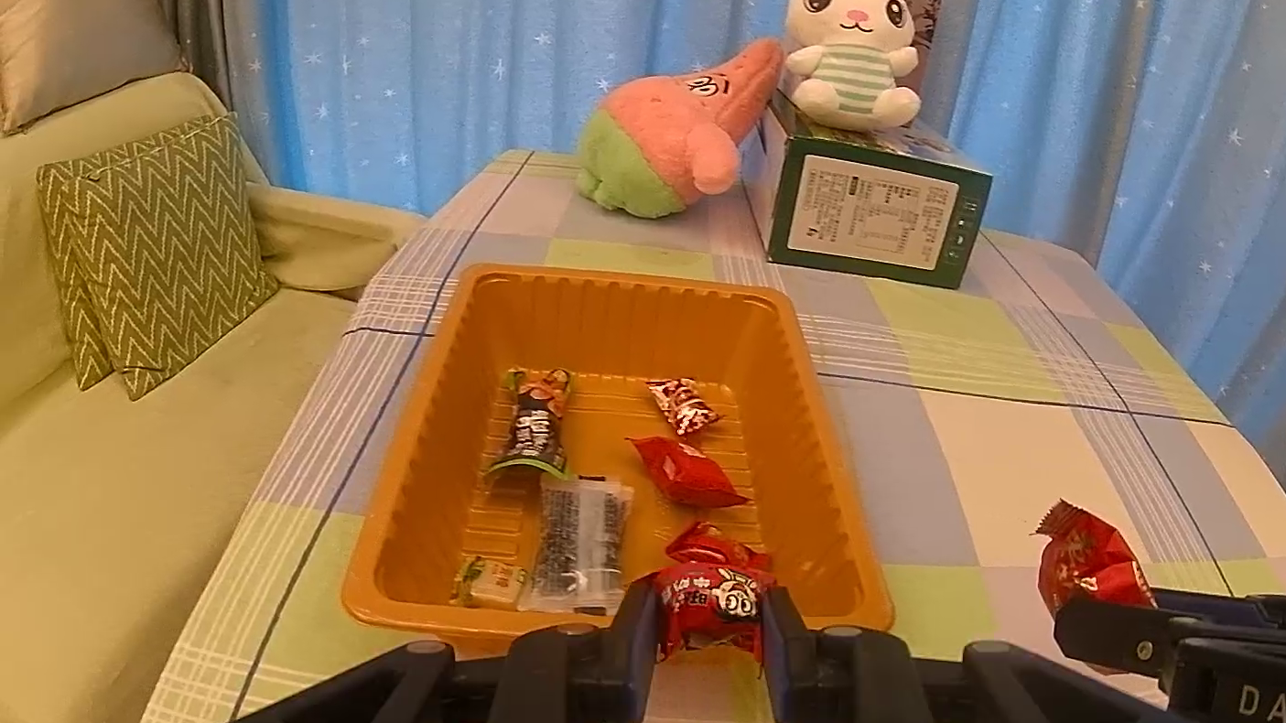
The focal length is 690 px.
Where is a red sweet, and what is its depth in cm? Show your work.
Location: (682, 472)
Edges: (643, 438), (723, 506)
Apparent size = √((723 - 643)² + (506 - 438)²) = 105 px
Actual size ≈ 5.9 cm
Distance = focal length · actual size / apparent size = 690 · 5.9 / 105 = 38.8 cm
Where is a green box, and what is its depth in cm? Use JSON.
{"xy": [895, 199], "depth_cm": 59.7}
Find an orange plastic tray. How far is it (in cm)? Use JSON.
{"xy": [621, 332], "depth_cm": 44.7}
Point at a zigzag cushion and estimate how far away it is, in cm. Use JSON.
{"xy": [153, 237], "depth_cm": 77.8}
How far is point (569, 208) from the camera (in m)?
0.664
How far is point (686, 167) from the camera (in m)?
0.614
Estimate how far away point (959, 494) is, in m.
0.425
